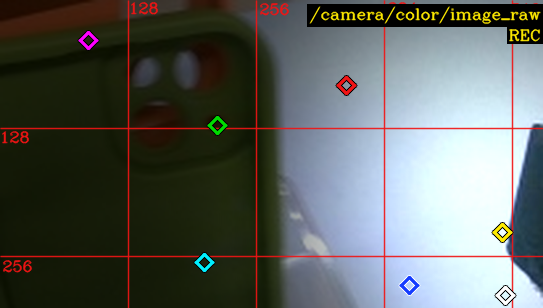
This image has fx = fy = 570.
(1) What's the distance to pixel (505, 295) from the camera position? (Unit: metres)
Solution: 0.250
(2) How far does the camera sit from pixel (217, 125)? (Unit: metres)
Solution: 0.141
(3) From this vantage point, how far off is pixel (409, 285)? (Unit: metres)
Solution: 0.246
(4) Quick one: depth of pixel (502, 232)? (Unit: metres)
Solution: 0.266
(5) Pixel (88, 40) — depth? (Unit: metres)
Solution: 0.120
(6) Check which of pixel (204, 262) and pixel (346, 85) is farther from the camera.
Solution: pixel (346, 85)
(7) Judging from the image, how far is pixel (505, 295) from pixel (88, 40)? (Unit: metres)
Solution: 0.201
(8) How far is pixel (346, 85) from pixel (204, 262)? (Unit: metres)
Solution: 0.167
